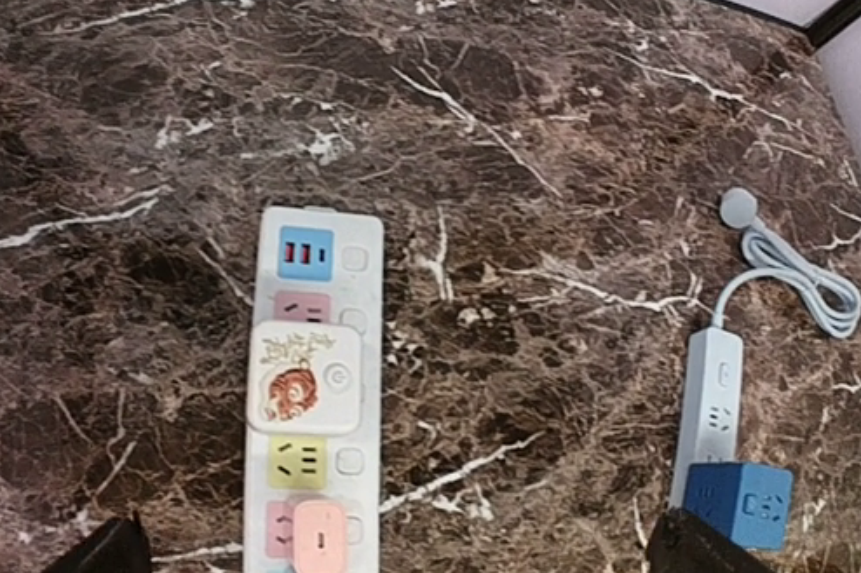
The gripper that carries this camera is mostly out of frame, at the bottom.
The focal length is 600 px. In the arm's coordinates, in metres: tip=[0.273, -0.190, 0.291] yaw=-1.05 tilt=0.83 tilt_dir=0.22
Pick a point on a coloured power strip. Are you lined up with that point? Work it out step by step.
Coloured power strip: pixel (312, 411)
Going straight down, the gripper lands at: (273, 487)
Error right in the picture ~ 0.014 m
Error up in the picture ~ 0.040 m
Picture right, in the arm's axes = (cos(yaw), sin(yaw)) = (cos(-1.05), sin(-1.05)) = (0.498, -0.867)
Picture up, in the arm's axes = (-sin(yaw), cos(yaw)) = (0.867, 0.498)
Move = error right * picture right + error up * picture up = 0.014 * (0.498, -0.867) + 0.040 * (0.867, 0.498) = (0.042, 0.008) m
Goal = tip + move = (0.273, -0.190) + (0.042, 0.008) = (0.315, -0.182) m
Distance to move = sqrt(0.042**2 + 0.008**2) = 0.043 m
Lined up (within 0.02 m)? 0.043 >= 0.02, so no
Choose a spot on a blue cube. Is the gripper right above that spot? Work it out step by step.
Blue cube: pixel (743, 498)
Going straight down, the gripper lands at: (273, 487)
Error right in the picture ~ 0.297 m
Error up in the picture ~ -0.031 m
Picture right, in the arm's axes = (cos(yaw), sin(yaw)) = (cos(-1.05), sin(-1.05)) = (0.498, -0.867)
Picture up, in the arm's axes = (-sin(yaw), cos(yaw)) = (0.867, 0.498)
Move = error right * picture right + error up * picture up = 0.297 * (0.498, -0.867) + (-0.031) * (0.867, 0.498) = (0.121, -0.273) m
Goal = tip + move = (0.273, -0.190) + (0.121, -0.273) = (0.394, -0.463) m
Distance to move = sqrt(0.121**2 + (-0.273)**2) = 0.299 m
Lined up (within 0.02 m)? 0.299 >= 0.02, so no
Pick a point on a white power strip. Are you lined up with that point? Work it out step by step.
White power strip: pixel (715, 352)
Going straight down, the gripper lands at: (273, 487)
Error right in the picture ~ 0.341 m
Error up in the picture ~ 0.082 m
Picture right, in the arm's axes = (cos(yaw), sin(yaw)) = (cos(-1.05), sin(-1.05)) = (0.498, -0.867)
Picture up, in the arm's axes = (-sin(yaw), cos(yaw)) = (0.867, 0.498)
Move = error right * picture right + error up * picture up = 0.341 * (0.498, -0.867) + 0.082 * (0.867, 0.498) = (0.241, -0.255) m
Goal = tip + move = (0.273, -0.190) + (0.241, -0.255) = (0.514, -0.445) m
Distance to move = sqrt(0.241**2 + (-0.255)**2) = 0.351 m
Lined up (within 0.02 m)? 0.351 >= 0.02, so no
